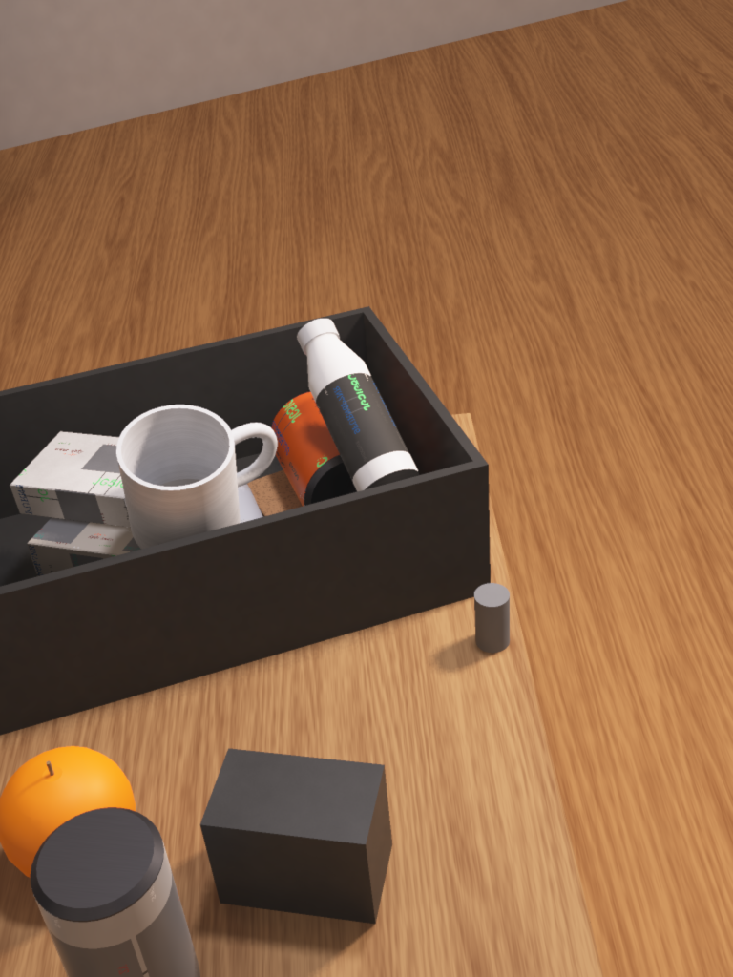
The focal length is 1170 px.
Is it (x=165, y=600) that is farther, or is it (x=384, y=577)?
(x=384, y=577)

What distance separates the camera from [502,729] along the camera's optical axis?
2.569ft

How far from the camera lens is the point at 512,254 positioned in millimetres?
2729

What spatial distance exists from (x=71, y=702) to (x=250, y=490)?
23.3 centimetres

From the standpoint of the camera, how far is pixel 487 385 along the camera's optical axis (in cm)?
227.8

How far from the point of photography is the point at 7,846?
0.680m

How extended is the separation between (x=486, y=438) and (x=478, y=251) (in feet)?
2.547

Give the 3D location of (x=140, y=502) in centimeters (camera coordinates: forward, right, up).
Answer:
(77.9, -15.0, -0.9)

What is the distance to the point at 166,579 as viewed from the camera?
30.91 inches

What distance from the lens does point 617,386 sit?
2.240 m

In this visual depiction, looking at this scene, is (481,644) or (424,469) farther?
(424,469)

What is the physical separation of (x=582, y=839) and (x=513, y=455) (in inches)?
32.10

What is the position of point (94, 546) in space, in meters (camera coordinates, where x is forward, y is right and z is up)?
(0.842, -0.195, -0.042)

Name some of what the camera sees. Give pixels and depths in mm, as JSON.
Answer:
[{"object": "can", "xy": [112, 898], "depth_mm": 559}, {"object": "cylinder", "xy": [492, 617], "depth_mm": 820}]

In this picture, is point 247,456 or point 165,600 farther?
point 247,456

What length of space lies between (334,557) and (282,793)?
204 millimetres

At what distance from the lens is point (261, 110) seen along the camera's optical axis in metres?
3.673

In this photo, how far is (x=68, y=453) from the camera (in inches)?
35.36
